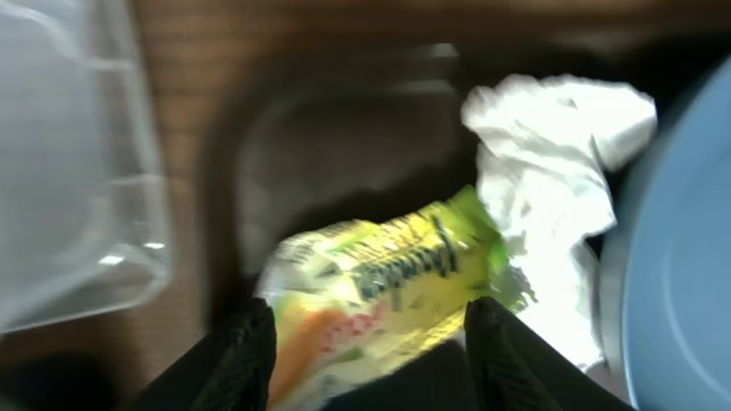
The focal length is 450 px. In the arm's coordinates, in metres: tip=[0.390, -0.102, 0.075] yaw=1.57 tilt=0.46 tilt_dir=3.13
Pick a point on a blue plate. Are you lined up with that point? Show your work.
Blue plate: at (703, 301)
Spot straight below the gripper: (361, 261)
Gap right in the image ~ 0.132 m
Gap up in the image ~ -0.019 m
Image right, in the arm's axes = (cos(yaw), sin(yaw)) = (cos(1.57), sin(1.57)) = (0.001, 1.000)
Image up, in the arm's axes = (-sin(yaw), cos(yaw)) = (-1.000, 0.001)
Move = gap right * image right + gap up * image up = 0.132 * (0.001, 1.000) + (-0.019) * (-1.000, 0.001) = (0.019, 0.132) m
Target = tip + move = (0.390, -0.102) + (0.019, 0.132) = (0.409, 0.030) m
Length of the move = sqrt(0.019**2 + 0.132**2) = 0.133 m
Lined up (within 0.02 m)? 0.133 >= 0.02, so no
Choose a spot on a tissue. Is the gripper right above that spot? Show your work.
Tissue: at (564, 126)
Spot straight below the gripper: (361, 261)
Gap right in the image ~ 0.060 m
Gap up in the image ~ 0.045 m
Image right, in the arm's axes = (cos(yaw), sin(yaw)) = (cos(1.57), sin(1.57)) = (0.001, 1.000)
Image up, in the arm's axes = (-sin(yaw), cos(yaw)) = (-1.000, 0.001)
Move = gap right * image right + gap up * image up = 0.060 * (0.001, 1.000) + 0.045 * (-1.000, 0.001) = (-0.045, 0.060) m
Target = tip + move = (0.390, -0.102) + (-0.045, 0.060) = (0.345, -0.042) m
Length of the move = sqrt((-0.045)**2 + 0.060**2) = 0.075 m
Lined up (within 0.02 m)? 0.075 >= 0.02, so no
